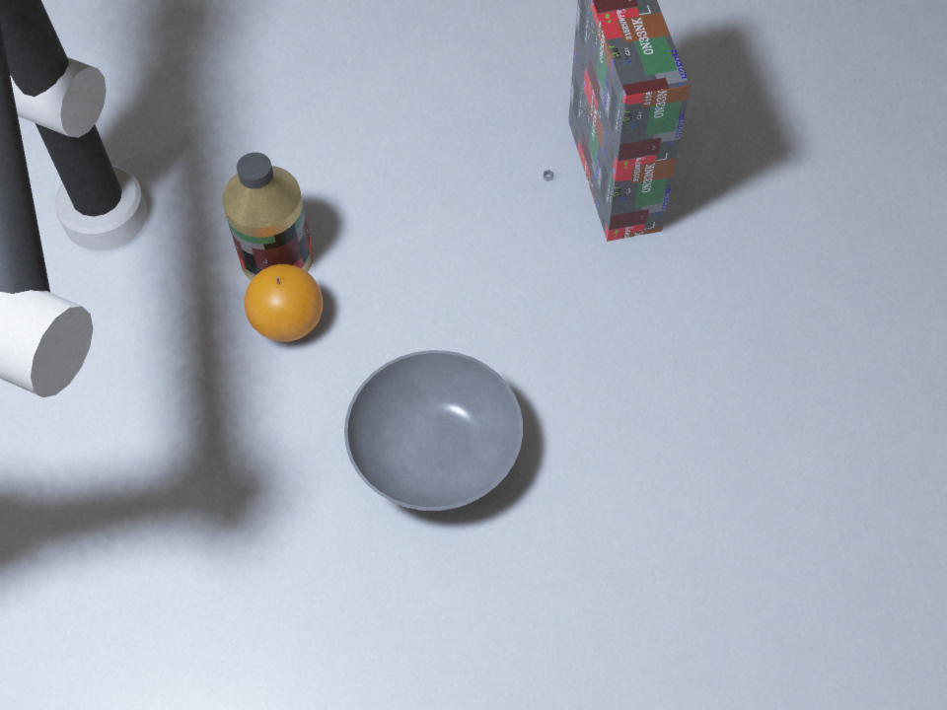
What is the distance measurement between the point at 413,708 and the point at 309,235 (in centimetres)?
44.6

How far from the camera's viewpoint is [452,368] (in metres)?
1.16

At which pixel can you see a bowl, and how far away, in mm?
[433,430], 1162 mm

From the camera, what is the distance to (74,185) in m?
1.20

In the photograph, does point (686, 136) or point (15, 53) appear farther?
point (686, 136)

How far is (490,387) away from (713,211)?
0.30 meters

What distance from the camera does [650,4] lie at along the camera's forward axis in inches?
44.64

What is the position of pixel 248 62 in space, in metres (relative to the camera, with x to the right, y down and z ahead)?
(-0.236, -0.306, 1.383)

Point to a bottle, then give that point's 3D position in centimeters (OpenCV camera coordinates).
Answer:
[266,216], at (-18.1, -12.1, 115.5)

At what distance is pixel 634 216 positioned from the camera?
1.24 metres

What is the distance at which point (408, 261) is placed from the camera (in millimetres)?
1256

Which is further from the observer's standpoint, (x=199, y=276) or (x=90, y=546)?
(x=199, y=276)

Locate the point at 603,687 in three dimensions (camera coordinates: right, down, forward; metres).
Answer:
(0.103, 0.265, 1.052)

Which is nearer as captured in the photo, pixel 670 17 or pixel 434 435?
pixel 434 435

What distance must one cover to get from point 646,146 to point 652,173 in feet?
0.14

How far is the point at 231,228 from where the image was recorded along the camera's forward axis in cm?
118.4

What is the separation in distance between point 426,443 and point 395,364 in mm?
74

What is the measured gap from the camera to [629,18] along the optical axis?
1126 mm

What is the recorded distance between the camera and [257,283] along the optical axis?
3.852ft
